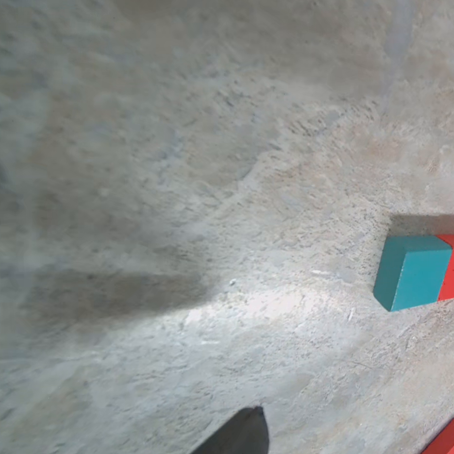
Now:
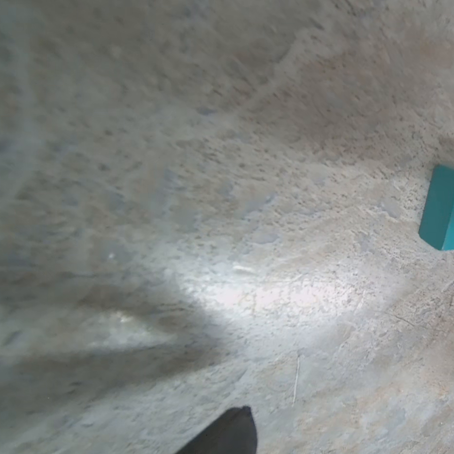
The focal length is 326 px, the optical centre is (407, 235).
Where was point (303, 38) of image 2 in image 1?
[264, 158]
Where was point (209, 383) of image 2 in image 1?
[178, 434]
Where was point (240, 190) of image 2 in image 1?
[208, 278]
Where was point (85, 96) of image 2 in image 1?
[78, 227]
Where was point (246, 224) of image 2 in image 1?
[212, 304]
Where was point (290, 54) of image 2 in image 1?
[252, 172]
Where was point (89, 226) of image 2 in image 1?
[77, 322]
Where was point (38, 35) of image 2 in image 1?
[42, 190]
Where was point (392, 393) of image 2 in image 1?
[351, 427]
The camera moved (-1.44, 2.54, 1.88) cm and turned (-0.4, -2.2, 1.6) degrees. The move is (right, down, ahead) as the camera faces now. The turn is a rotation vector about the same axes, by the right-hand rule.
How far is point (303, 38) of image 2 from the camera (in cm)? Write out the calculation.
Match in image 1: (264, 158)
Lens distortion: small, but non-square pixels can throw off triangulation
Estimated depth: about 8.3 cm
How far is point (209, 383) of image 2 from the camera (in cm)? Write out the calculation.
Match in image 1: (178, 434)
Lens distortion: small, but non-square pixels can throw off triangulation
Estimated depth: about 10.4 cm
